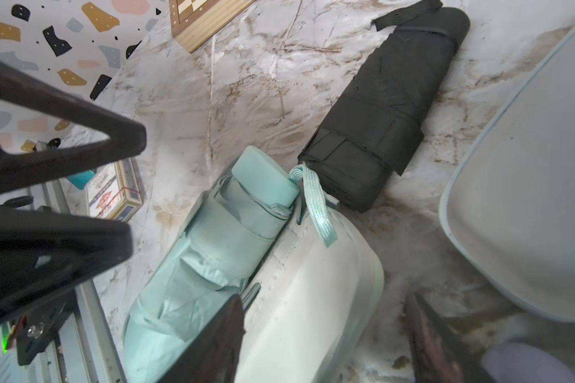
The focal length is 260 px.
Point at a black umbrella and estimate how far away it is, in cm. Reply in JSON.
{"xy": [384, 109], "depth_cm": 16.8}
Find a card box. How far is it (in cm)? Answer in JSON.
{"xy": [114, 196], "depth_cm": 28.7}
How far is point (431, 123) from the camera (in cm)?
18.8
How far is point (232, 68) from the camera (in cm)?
32.3
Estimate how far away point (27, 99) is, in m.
0.104
